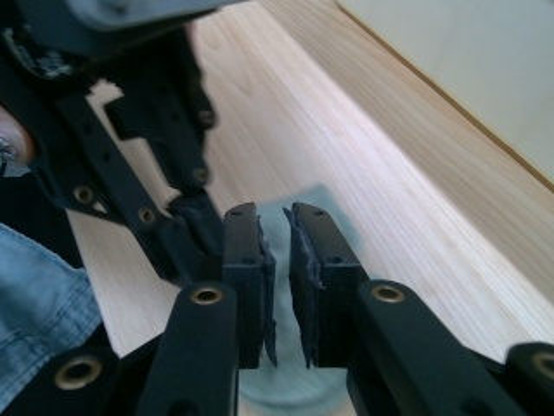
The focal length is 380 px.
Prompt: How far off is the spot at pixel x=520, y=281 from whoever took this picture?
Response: Around 17.6 cm

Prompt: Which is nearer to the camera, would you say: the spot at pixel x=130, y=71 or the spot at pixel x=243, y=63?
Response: The spot at pixel x=130, y=71

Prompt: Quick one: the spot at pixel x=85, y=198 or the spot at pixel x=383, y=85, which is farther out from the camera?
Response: The spot at pixel x=383, y=85

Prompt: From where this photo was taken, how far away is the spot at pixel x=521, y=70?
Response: Around 17.4 cm

